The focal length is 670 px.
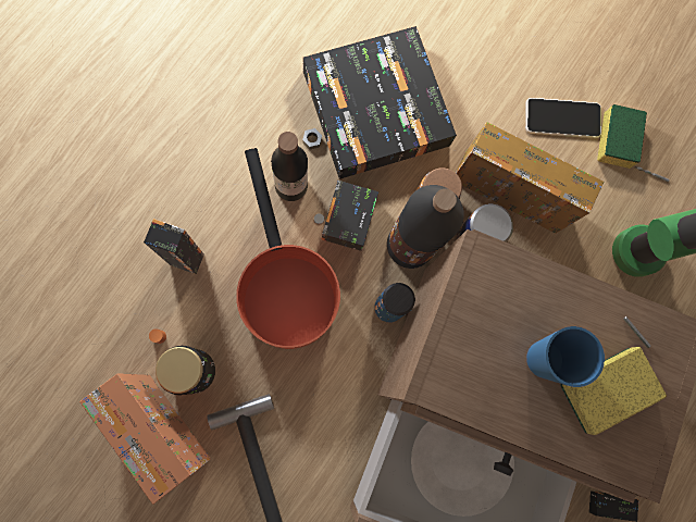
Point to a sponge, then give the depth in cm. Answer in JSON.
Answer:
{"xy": [622, 136], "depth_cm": 124.2}

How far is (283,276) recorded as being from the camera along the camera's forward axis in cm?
119.3

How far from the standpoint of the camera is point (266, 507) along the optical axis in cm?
110.2

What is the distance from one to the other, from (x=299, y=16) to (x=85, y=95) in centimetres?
42.8

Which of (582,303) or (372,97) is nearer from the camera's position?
(582,303)

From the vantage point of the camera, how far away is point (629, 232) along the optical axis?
121.5 centimetres

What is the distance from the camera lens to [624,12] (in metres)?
1.333

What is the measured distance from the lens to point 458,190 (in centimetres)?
113.9

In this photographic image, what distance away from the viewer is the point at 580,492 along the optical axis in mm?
1162

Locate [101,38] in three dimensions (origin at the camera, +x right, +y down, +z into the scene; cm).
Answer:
(-46.2, -41.7, 125.5)

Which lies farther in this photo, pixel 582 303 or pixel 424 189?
pixel 424 189

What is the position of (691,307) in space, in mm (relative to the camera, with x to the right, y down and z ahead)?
(632, 85, 1233)

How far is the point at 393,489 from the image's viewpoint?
1.126 metres

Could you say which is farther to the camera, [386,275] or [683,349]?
[386,275]

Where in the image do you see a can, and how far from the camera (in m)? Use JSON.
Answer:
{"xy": [395, 302], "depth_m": 1.065}

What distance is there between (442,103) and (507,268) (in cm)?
43.8

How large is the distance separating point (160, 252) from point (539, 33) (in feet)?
2.761

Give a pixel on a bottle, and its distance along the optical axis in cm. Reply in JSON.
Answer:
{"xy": [424, 225], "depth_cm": 96.5}

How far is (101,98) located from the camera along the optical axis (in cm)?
123.5

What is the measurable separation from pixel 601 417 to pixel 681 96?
0.776 m

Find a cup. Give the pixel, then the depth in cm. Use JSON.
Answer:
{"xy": [568, 357], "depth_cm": 85.3}
